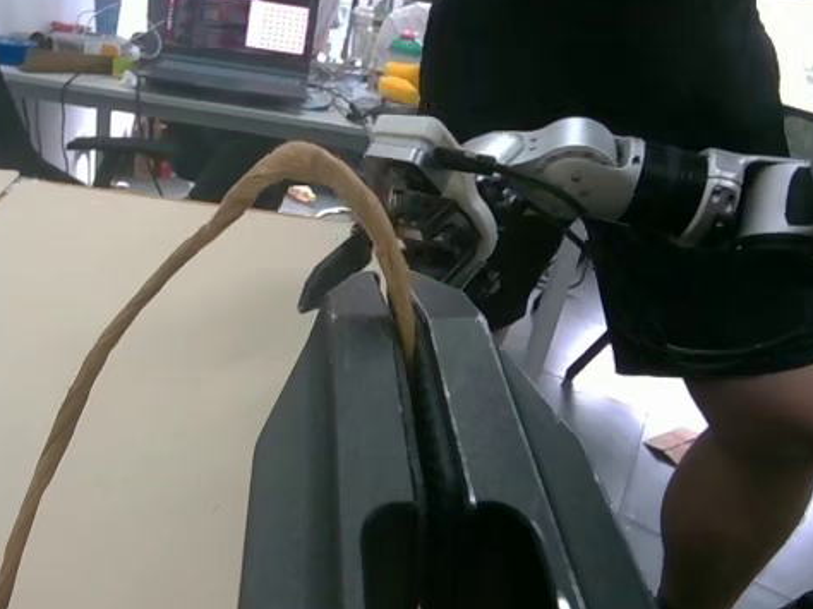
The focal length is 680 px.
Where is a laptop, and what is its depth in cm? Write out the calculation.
Position in the image: (239, 26)
Opposite edges: (166, 22), (312, 41)
Size in pixels = sqrt((312 - 166)**2 + (41 - 22)**2) = 147 px
Physical size ~ 27.3 cm
Depth = focal length * physical size / size in pixels = 680 * 27.3 / 147 = 126.3 cm
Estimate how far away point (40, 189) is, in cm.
74.7
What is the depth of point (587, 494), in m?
0.061
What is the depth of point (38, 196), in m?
0.726
